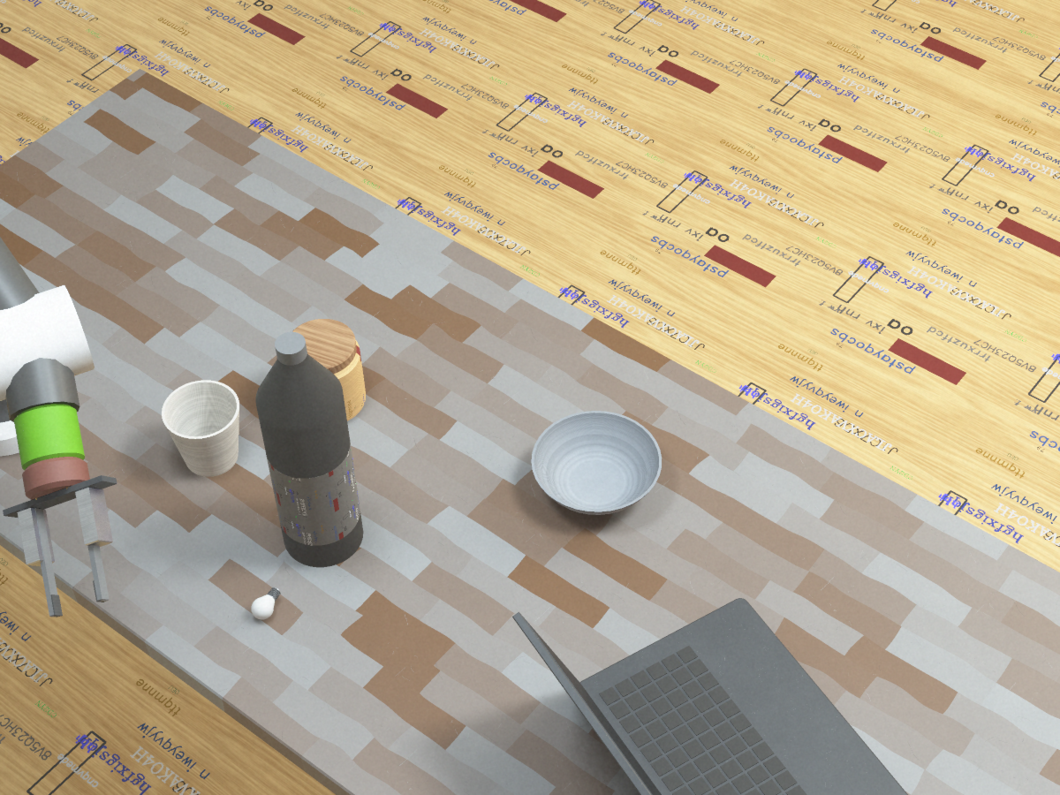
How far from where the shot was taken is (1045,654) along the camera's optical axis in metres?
1.864

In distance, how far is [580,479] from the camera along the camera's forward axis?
6.640 feet

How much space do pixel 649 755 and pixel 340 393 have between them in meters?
0.474

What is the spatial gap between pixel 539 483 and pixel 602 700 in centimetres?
26.7

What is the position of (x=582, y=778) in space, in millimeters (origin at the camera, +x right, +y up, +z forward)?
(52, -378, 1779)

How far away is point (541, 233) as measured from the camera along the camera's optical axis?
333.1 cm

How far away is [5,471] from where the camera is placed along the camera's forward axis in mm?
2052

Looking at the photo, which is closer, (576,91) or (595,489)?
(595,489)

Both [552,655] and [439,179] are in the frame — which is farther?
[439,179]

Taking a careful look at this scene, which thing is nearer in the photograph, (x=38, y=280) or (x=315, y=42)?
(x=38, y=280)

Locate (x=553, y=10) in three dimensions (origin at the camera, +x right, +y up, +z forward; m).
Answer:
(0.049, 0.815, 3.778)

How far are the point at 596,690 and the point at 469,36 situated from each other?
2.171 metres

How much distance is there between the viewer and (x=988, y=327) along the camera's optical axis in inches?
124.13

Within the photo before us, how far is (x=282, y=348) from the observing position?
174.5cm

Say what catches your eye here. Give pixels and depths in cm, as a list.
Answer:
- bulb (265, 604): 189.7 cm
- bottle (309, 456): 181.3 cm

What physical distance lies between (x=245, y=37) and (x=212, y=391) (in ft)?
6.142

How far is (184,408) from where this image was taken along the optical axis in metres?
2.036

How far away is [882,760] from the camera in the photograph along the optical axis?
5.861 feet
